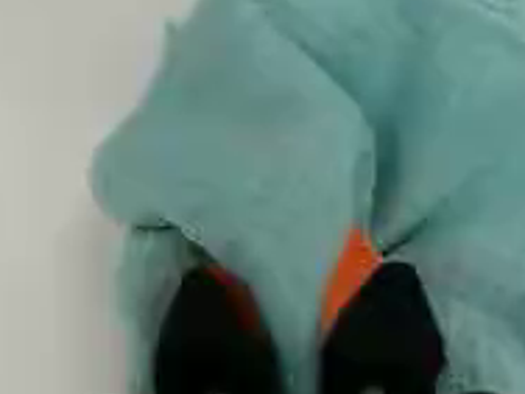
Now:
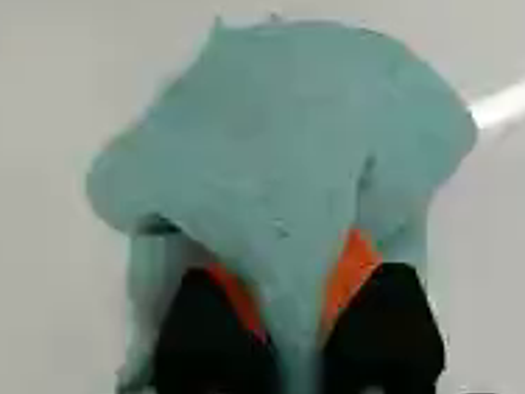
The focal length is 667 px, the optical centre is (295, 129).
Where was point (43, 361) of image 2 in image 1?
out of view
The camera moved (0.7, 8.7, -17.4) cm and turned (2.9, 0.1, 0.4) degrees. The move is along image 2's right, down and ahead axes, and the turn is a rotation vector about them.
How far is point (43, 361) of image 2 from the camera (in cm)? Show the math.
In image 1: out of view, so can't triangulate
Depth by eye ≈ 31.8 cm
